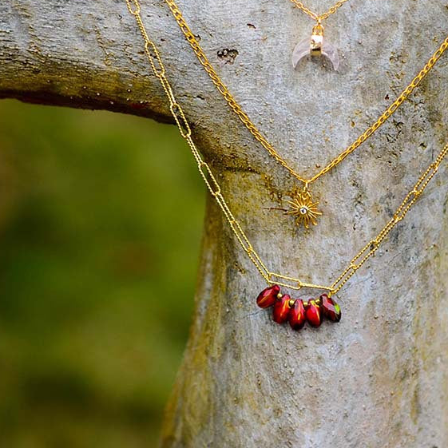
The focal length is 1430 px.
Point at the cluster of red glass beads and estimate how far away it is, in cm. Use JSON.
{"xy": [299, 308], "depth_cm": 42.1}
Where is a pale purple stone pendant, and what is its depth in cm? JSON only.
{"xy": [316, 48], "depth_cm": 41.6}
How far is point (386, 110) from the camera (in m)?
0.423
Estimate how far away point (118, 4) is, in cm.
42.5
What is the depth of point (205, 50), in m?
0.423
